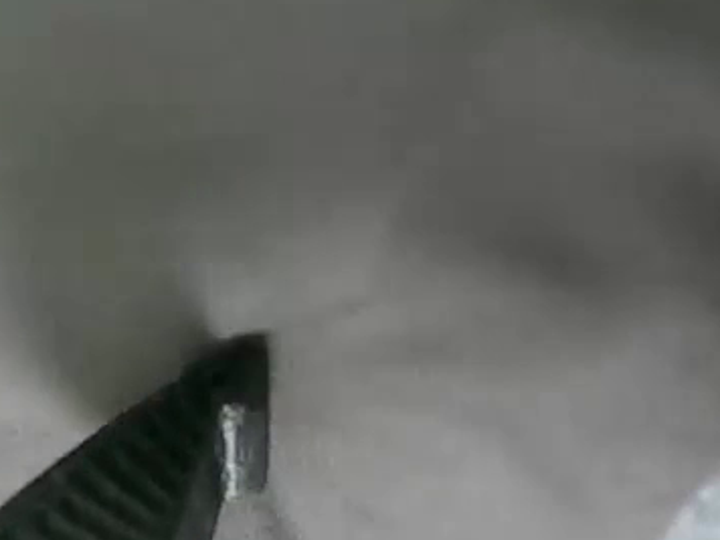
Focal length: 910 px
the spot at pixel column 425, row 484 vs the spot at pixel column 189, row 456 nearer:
spot at pixel column 189, row 456
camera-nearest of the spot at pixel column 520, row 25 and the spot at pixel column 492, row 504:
spot at pixel column 520, row 25
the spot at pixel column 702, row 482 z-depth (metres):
0.151
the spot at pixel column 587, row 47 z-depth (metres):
0.114
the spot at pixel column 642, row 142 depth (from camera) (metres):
0.120
